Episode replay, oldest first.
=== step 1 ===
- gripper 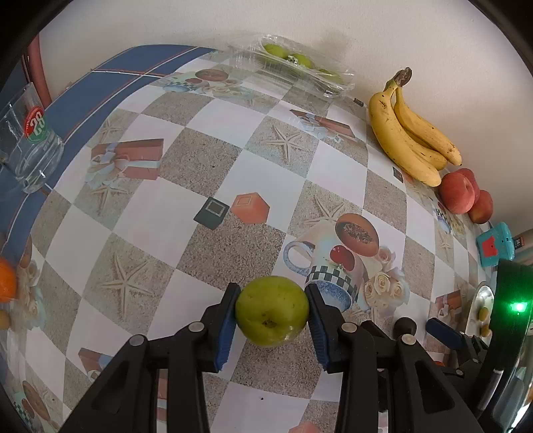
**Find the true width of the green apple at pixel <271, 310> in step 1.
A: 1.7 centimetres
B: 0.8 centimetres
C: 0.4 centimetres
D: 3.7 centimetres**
D

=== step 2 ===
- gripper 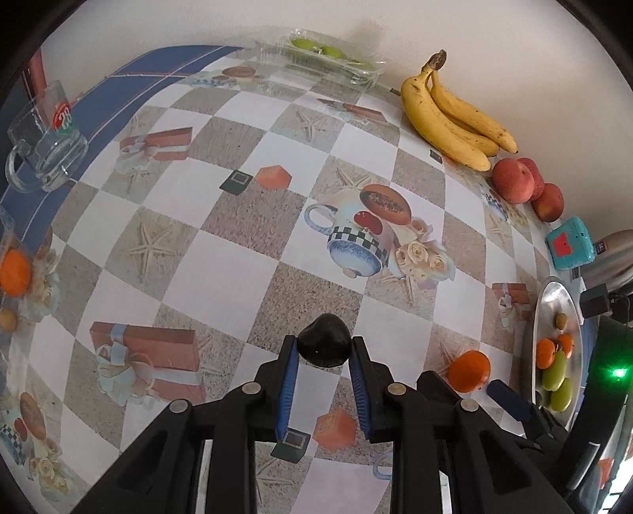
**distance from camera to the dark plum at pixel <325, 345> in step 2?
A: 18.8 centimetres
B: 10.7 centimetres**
B

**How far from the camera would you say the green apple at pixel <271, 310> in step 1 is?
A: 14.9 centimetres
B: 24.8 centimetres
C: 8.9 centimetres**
C

